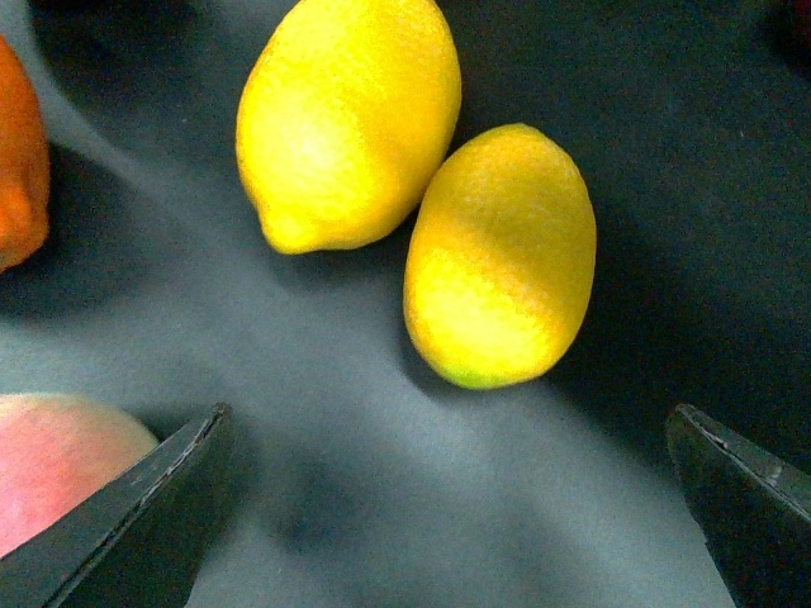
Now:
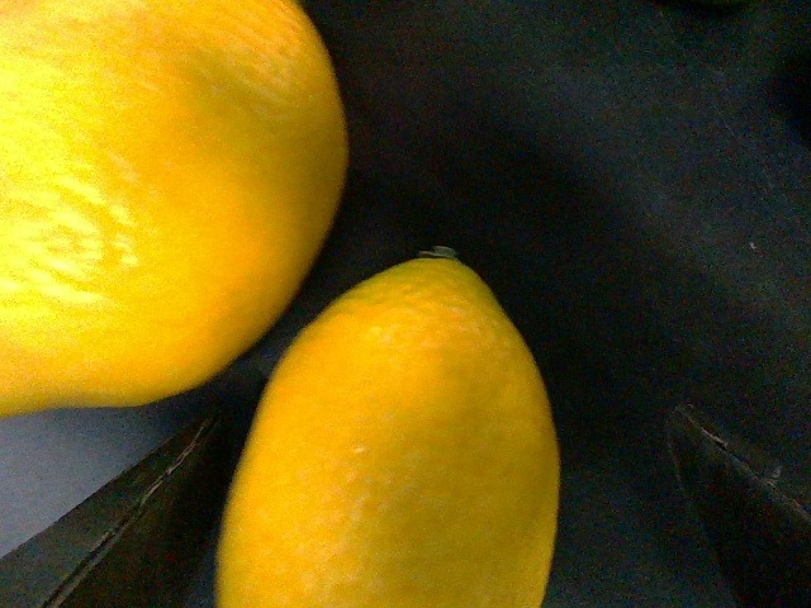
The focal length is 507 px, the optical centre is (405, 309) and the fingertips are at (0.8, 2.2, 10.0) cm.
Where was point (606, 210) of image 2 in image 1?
[624, 109]
